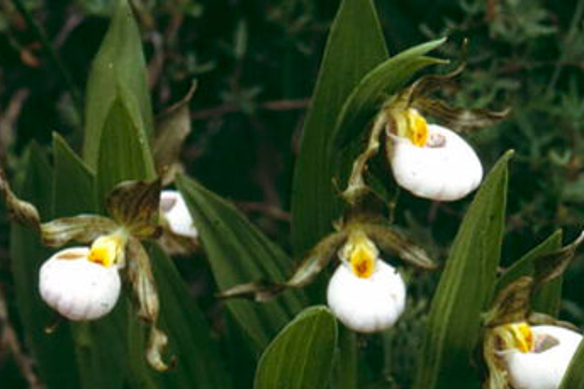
Please tell me the depth of the green pleated leaf at (63,350) as seen from the camera. I need it in inches. Format: JSON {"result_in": 17.9}
What's the camera depth reading for the orchid flower cluster at (376,308)? I need it in inches. Format: JSON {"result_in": 15.5}
How wide does the white slipper-shaped pouch at (365,287) measure? I need it in inches. Format: JSON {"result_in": 0.6}
Work out how far the white slipper-shaped pouch at (365,287) is from the camera's viewpoint. I need it in inches. Format: JSON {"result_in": 15.6}
